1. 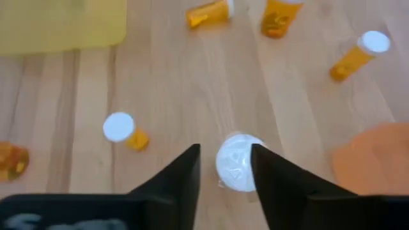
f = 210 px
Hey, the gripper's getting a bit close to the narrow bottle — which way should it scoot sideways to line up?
left
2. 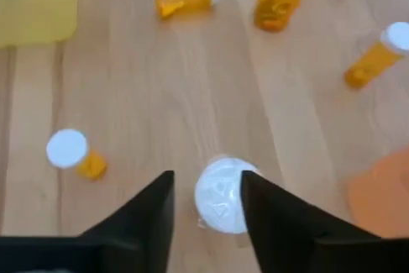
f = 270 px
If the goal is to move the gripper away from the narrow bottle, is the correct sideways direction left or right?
right
